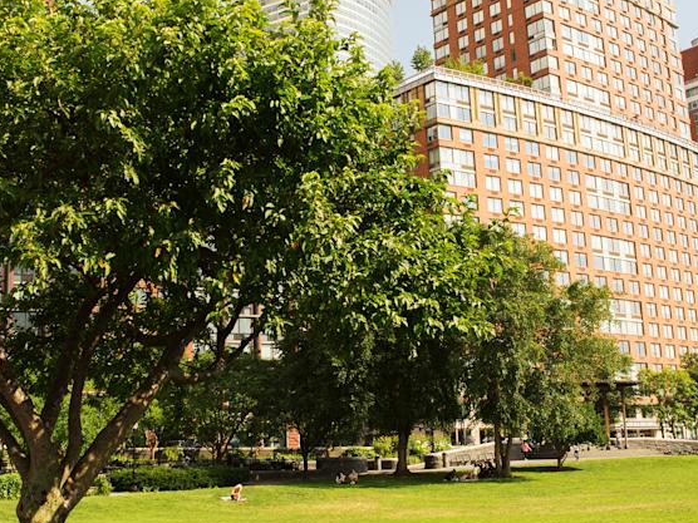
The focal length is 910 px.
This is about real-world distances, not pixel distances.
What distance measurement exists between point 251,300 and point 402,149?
141 inches

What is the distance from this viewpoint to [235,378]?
6674 cm

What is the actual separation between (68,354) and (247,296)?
300 centimetres

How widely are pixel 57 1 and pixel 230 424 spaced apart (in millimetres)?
63951

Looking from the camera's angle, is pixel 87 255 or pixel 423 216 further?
pixel 423 216

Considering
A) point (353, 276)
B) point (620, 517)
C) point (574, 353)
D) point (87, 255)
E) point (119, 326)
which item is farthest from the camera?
point (574, 353)

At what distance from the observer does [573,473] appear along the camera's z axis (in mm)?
65338

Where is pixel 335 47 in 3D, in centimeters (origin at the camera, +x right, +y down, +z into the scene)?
(-16, -262, 1098)

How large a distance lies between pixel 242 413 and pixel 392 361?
2079cm

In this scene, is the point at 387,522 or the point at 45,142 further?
the point at 387,522

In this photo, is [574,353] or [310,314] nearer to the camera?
[310,314]

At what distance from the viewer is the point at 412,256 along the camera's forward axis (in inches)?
479

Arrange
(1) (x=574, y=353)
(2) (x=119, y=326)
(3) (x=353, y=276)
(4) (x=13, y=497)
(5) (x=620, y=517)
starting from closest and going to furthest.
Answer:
(3) (x=353, y=276) → (2) (x=119, y=326) → (5) (x=620, y=517) → (4) (x=13, y=497) → (1) (x=574, y=353)

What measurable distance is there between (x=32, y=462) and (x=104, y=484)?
41.9m

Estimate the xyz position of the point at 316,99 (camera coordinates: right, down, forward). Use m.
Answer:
(-0.38, -1.92, 10.64)

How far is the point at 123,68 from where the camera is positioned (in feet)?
32.1

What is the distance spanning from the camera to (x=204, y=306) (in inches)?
488

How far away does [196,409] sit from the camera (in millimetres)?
64284

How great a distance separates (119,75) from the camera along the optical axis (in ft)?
32.1

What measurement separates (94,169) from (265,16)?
274 cm

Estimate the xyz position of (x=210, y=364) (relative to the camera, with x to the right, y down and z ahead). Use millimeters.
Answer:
(-2024, 1486, 13221)

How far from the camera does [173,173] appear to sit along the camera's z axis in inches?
425

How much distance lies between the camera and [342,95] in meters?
10.9
